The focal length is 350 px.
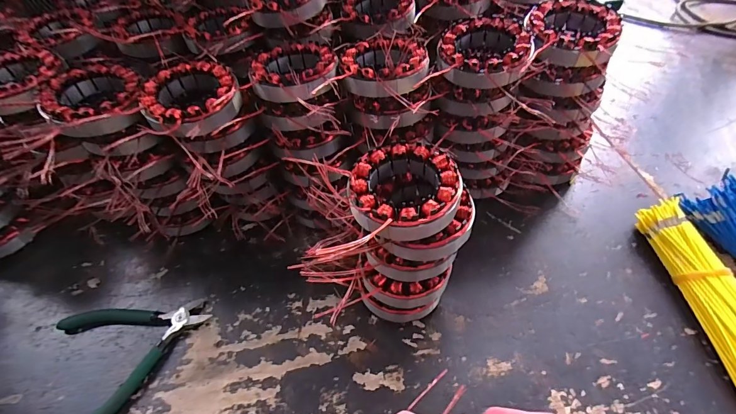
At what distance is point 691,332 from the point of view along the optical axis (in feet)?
1.092

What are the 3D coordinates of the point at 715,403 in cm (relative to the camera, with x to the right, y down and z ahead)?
(29.1, 16.5, 29.5)

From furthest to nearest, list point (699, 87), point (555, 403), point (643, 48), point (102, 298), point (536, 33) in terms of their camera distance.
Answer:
point (643, 48), point (699, 87), point (102, 298), point (536, 33), point (555, 403)

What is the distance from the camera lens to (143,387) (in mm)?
332

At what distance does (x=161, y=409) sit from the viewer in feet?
1.050

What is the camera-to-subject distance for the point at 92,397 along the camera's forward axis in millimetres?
326

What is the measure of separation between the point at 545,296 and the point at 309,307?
24.9 cm

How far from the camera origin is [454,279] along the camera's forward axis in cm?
38.9

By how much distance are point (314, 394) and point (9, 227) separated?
0.424 m

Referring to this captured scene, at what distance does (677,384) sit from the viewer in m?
0.307

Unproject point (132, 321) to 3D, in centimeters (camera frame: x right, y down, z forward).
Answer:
(-24.9, 12.1, 37.2)

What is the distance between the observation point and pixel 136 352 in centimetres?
35.5

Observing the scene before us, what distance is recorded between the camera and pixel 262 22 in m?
0.394

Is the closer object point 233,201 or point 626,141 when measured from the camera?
point 233,201

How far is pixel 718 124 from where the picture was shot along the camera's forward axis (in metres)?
0.513

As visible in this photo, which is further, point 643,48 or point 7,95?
point 643,48

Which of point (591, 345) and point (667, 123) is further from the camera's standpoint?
point (667, 123)

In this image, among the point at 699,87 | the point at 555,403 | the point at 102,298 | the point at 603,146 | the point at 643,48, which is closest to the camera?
the point at 555,403

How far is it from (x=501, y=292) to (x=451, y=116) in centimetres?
19.4

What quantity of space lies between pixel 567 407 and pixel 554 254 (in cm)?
16.0

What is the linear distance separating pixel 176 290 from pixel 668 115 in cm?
72.5

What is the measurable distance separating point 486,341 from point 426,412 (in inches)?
3.47

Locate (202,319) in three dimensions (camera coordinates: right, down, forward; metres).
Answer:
(-0.175, 0.120, 0.373)
